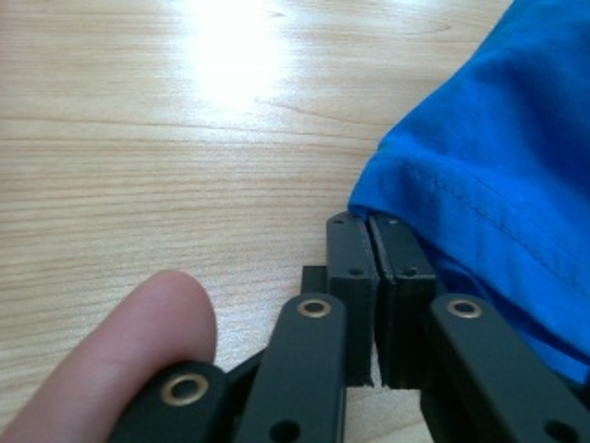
### I'd like the distance from the camera to point (351, 392). A rough figure will do.
10 cm

### I want to know how far point (13, 87) is from the camera. A rough figure will do.
13 cm

### Say the depth of point (413, 141). A rough figure will do.
11 cm

### Point (566, 220) — depth? A rough figure will do.
10 cm

### distance from camera to point (126, 133)? A rough figure will do.
13 cm

### Is point (491, 200) more in the foreground than point (273, 80)? Return a boolean.
True

